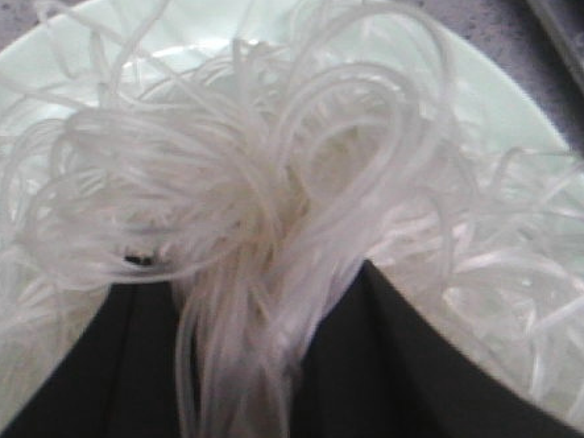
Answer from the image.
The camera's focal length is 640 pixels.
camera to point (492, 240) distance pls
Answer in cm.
14.7 centimetres
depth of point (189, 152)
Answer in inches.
4.9 inches
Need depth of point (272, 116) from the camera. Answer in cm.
13.2 centimetres
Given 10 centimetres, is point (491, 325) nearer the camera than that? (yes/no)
no
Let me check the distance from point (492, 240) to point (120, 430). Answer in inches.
3.8 inches
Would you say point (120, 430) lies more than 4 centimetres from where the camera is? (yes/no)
yes
